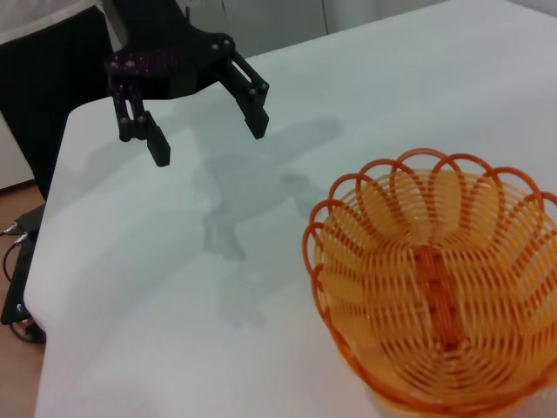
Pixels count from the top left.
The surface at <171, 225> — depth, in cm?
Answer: 42.7cm
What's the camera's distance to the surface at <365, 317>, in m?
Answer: 0.287m
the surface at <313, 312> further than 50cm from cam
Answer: No
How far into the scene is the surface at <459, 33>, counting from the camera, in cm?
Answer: 65.6cm
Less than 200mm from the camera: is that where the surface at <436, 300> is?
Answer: No
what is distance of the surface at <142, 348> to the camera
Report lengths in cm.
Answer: 32.4cm
